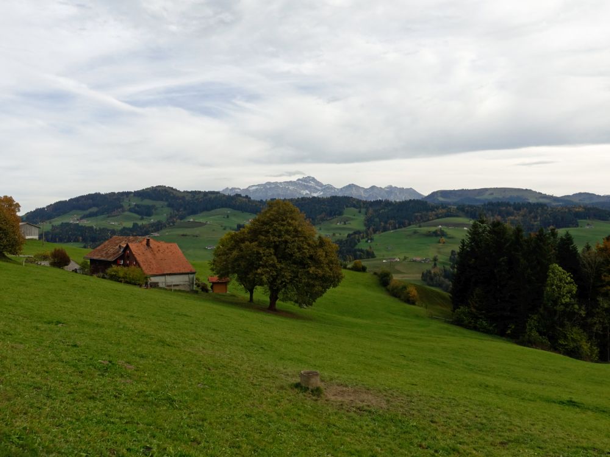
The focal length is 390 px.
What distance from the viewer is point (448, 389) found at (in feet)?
87.5

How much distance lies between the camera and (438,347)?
148ft

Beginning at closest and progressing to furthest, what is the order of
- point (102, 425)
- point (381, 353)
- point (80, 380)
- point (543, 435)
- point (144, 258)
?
point (102, 425), point (80, 380), point (543, 435), point (381, 353), point (144, 258)

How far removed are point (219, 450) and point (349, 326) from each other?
42796mm

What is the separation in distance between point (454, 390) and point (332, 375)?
8.58 metres

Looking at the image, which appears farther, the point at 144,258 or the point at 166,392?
the point at 144,258

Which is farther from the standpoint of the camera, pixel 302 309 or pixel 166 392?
pixel 302 309

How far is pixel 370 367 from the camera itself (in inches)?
1188

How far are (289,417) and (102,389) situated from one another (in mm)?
7975

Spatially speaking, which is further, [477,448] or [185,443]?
[477,448]

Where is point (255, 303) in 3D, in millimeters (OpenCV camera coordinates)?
(-7889, 11954, 62531)

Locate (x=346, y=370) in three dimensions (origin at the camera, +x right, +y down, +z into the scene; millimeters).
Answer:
(2904, 10047, 27797)

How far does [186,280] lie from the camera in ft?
233

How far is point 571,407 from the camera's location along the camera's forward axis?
2669 cm

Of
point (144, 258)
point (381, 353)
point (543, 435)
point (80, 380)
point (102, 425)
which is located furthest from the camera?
point (144, 258)

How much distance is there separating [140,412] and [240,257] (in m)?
39.8

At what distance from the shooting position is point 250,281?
5519cm

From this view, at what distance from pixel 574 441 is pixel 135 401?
69.1 feet

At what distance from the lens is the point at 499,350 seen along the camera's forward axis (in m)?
48.8

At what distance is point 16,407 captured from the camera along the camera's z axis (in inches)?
516

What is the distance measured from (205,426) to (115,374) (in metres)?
5.81

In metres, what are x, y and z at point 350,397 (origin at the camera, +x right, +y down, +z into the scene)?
(2.49, 9.26, 21.56)

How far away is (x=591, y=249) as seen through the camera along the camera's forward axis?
75.6 meters
